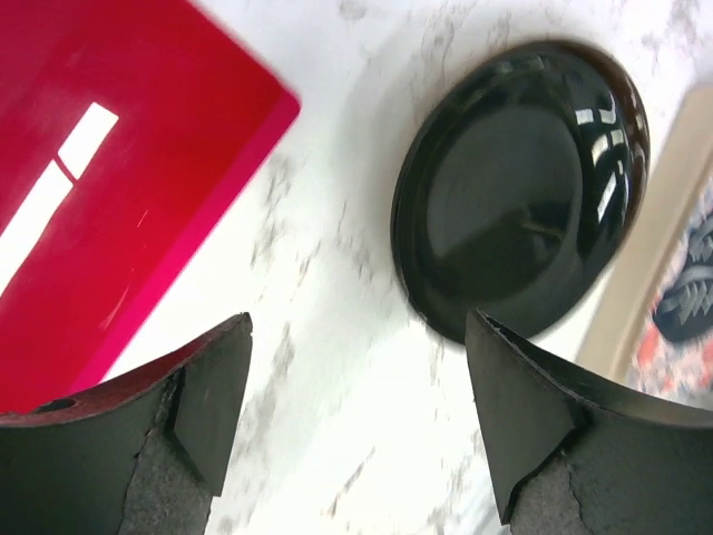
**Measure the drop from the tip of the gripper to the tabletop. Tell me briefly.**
The tips are 75 millimeters up.

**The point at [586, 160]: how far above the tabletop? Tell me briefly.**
Its height is 17 millimeters.

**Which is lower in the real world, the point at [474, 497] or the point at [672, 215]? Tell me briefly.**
The point at [474, 497] is lower.

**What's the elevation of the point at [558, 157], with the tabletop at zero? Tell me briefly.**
It's 15 millimeters up.

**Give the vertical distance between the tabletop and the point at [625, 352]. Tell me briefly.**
It's 30 millimeters up.

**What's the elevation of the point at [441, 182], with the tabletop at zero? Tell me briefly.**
It's 19 millimeters up.

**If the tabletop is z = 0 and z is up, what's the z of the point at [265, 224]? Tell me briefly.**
Its height is 0 millimeters.

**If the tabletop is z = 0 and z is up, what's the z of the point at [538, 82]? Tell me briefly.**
Its height is 20 millimeters.

